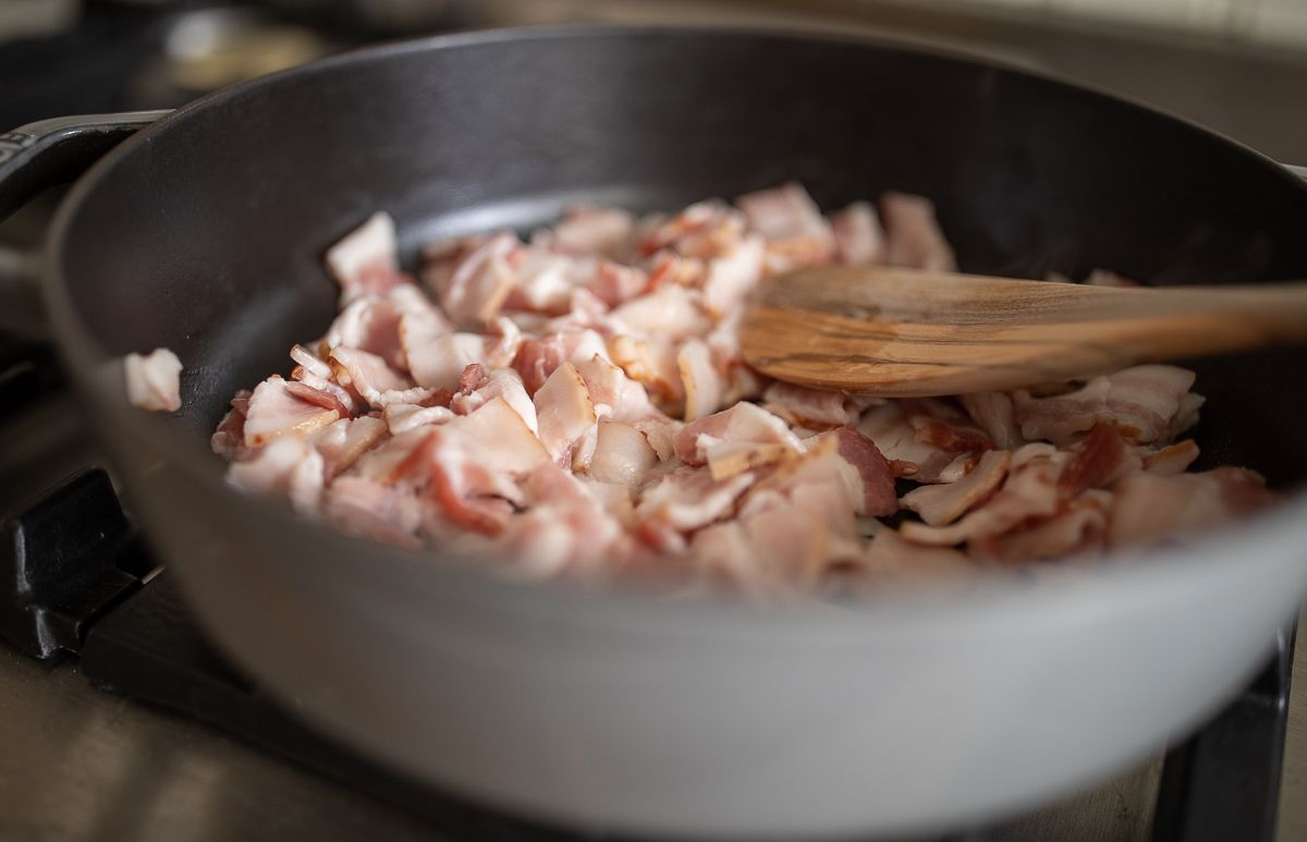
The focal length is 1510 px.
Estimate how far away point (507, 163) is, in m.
0.386
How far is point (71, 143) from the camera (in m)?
0.287
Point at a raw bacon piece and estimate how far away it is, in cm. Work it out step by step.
Position in the image: (1112, 404)
Opposite edges: (1017, 419), (1200, 398)
Span in the image = sqrt((1200 - 1017)^2 + (419 - 398)^2) = 184 px
Physical span: about 3.7 cm
Depth = focal length * physical span / span in the image = 1510 * 3.7 / 184 = 30.4 cm
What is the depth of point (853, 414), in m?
0.323
